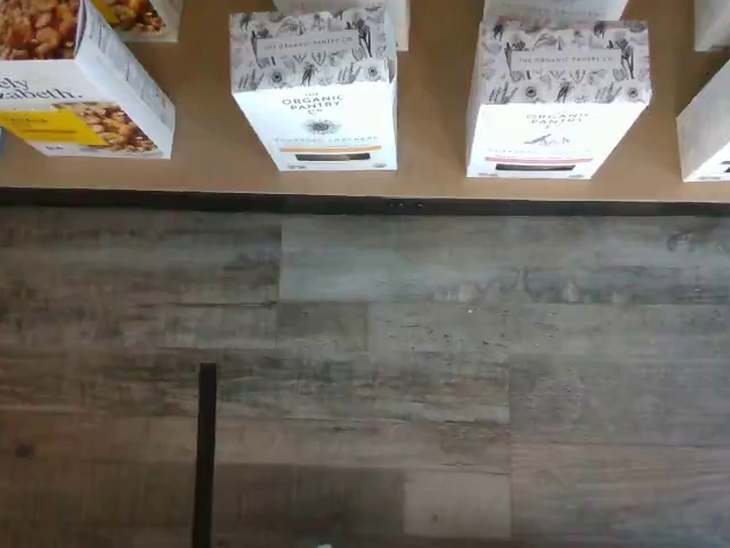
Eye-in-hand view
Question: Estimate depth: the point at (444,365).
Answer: 28.3 in

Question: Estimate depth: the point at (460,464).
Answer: 27.5 in

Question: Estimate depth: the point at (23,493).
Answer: 28.6 in

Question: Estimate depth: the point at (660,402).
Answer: 27.4 in

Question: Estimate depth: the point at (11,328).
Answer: 29.9 in

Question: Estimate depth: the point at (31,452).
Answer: 28.9 in

